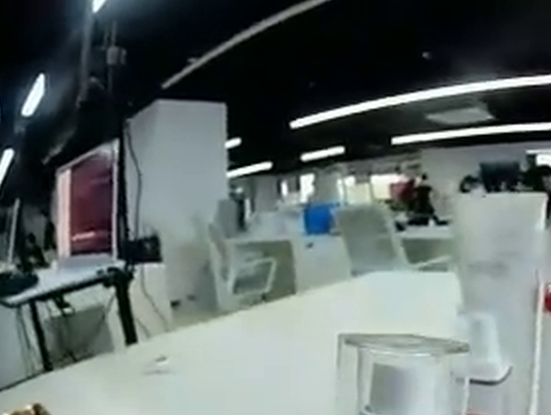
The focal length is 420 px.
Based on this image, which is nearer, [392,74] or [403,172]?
[392,74]

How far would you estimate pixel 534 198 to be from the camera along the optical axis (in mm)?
212

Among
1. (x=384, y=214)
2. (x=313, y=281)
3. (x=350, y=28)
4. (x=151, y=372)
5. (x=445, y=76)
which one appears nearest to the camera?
(x=151, y=372)

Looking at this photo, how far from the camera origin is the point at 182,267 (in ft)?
15.284

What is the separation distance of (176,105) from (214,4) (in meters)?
1.877

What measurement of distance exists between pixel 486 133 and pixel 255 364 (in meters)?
5.201

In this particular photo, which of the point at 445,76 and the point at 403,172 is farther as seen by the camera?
the point at 403,172

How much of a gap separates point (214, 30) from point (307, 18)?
82.6 cm

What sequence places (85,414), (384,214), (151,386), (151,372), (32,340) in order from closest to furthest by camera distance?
(85,414)
(151,386)
(151,372)
(32,340)
(384,214)

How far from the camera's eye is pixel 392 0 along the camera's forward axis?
10.080 feet

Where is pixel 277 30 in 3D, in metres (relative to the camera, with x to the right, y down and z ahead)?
(-0.068, -1.666, 3.707)

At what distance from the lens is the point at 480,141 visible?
4831 millimetres

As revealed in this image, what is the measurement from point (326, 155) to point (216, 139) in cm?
166.6

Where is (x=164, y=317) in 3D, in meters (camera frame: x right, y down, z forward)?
(-0.599, 0.541, 2.103)

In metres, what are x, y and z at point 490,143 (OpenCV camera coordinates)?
(2.641, -0.915, 4.768)

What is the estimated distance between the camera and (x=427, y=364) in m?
0.077

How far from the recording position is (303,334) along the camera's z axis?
0.617 metres

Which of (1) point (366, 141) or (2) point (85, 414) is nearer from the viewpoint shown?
(2) point (85, 414)

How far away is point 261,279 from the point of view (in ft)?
9.927

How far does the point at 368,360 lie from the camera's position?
8.3 cm

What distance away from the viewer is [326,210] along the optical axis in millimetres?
3149

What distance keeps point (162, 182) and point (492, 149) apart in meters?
3.993

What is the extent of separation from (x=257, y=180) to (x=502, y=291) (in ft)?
18.435
